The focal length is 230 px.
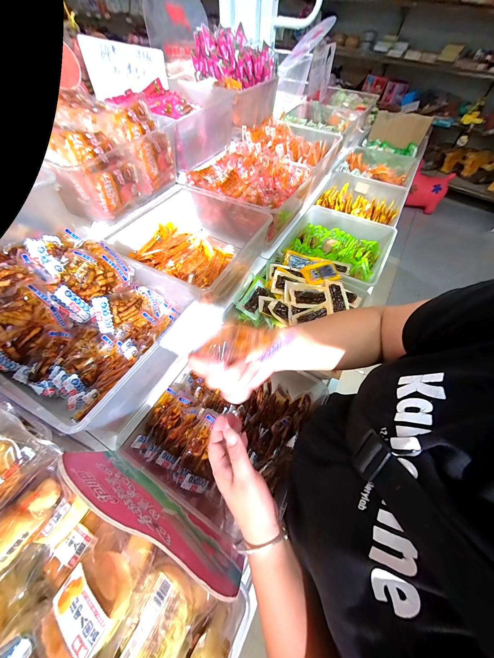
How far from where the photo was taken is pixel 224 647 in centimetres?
26.7

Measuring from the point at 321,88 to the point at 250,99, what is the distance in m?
0.744

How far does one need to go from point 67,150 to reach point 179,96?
490mm

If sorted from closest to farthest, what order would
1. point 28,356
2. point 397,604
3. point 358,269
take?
point 397,604, point 28,356, point 358,269

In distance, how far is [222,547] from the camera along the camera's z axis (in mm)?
342

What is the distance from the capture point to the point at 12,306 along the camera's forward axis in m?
0.353

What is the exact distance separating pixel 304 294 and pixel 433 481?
1.463 ft

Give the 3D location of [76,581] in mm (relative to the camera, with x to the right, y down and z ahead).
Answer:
(-182, 268, 246)

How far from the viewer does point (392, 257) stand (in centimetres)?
202.7

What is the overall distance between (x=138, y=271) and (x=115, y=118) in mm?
328

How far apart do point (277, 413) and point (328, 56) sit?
1708mm

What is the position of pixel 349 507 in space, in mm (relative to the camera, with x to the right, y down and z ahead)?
(87, 151, 196)

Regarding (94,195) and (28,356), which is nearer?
(28,356)

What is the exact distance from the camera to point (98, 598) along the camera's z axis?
23.6 centimetres

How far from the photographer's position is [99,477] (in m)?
0.307

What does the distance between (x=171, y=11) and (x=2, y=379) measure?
1.142 m

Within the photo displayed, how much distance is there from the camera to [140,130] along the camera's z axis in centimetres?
51.4

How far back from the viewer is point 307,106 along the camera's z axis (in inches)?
44.15

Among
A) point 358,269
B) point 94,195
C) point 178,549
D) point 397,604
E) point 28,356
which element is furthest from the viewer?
point 358,269

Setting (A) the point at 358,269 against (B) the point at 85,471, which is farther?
(A) the point at 358,269

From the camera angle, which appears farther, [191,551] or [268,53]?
[268,53]

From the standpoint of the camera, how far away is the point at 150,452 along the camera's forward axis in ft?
1.394

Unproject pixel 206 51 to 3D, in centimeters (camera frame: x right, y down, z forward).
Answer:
(-14.0, -96.8, 80.6)
